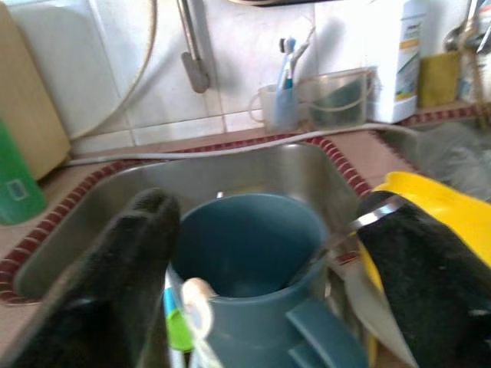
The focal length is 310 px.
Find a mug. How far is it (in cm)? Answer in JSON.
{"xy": [224, 314], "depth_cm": 12.5}
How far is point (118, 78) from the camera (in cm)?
57.3
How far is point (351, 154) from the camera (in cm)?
44.8
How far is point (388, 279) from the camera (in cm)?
8.1
